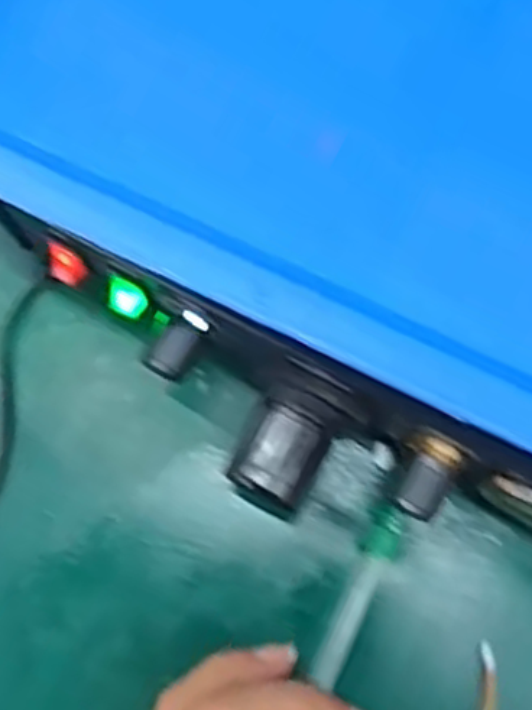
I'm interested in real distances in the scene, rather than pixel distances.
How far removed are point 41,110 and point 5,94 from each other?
12 mm

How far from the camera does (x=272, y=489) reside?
0.295 metres

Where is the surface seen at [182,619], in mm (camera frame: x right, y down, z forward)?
(-27, 86, 325)

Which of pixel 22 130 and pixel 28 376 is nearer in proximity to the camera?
pixel 22 130

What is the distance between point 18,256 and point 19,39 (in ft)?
0.278

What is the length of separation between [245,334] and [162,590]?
92 mm

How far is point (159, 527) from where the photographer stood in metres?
0.332

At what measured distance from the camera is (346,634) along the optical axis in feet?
0.987

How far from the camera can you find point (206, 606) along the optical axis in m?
0.326

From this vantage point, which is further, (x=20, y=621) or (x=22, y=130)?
(x=20, y=621)

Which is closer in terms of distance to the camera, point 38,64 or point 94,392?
point 38,64

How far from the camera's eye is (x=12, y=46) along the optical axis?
0.282 metres

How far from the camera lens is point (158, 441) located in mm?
337

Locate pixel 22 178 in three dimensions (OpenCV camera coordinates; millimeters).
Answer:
(-73, -53, 283)

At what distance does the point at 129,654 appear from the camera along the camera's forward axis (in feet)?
1.058

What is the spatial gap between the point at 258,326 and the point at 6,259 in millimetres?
104

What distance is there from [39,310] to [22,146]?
0.076 metres

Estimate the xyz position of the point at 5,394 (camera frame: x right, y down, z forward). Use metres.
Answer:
(-0.091, 0.013, 0.337)

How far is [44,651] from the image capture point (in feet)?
1.049

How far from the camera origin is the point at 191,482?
33.6 cm
